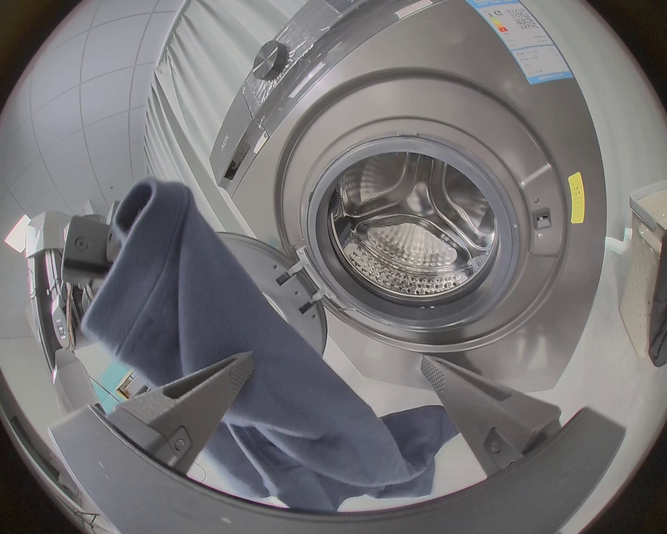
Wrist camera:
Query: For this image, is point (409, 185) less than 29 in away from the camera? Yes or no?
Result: Yes.
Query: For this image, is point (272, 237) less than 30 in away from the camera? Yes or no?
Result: Yes.
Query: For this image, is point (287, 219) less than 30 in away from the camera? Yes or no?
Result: Yes.
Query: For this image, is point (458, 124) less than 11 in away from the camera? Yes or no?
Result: Yes.
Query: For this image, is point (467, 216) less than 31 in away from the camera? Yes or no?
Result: Yes.
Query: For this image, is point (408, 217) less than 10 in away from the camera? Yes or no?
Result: No.
